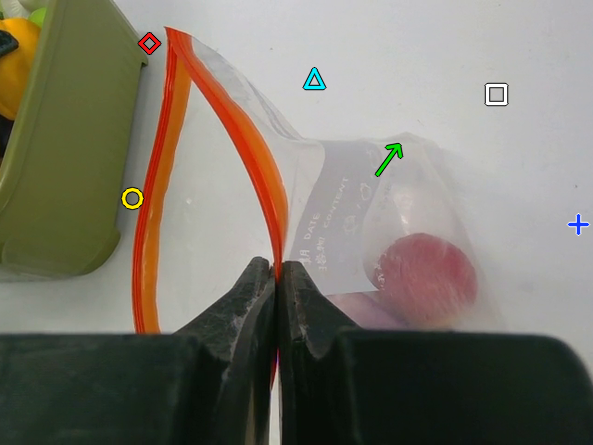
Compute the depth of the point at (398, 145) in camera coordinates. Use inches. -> 15.7 inches.
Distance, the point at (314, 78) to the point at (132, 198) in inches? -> 10.1 inches.
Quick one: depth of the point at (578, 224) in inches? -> 13.3 inches.
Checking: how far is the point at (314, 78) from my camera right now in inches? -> 17.9 inches.
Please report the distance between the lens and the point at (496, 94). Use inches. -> 15.5 inches.
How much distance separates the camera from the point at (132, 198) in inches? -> 18.5 inches.
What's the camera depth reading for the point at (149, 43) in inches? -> 21.6 inches.
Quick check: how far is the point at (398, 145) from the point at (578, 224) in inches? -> 6.6 inches.
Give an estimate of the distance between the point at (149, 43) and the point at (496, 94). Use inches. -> 17.6 inches.
